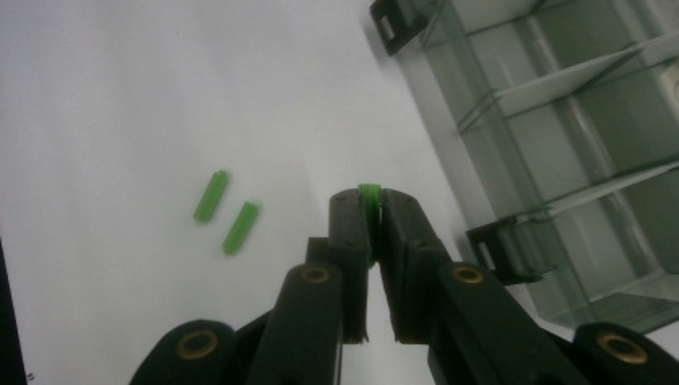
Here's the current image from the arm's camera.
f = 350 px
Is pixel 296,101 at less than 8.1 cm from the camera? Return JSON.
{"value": false}
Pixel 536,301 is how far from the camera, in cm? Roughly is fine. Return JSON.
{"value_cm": 16}
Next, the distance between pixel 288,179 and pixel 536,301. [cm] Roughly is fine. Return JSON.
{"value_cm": 12}
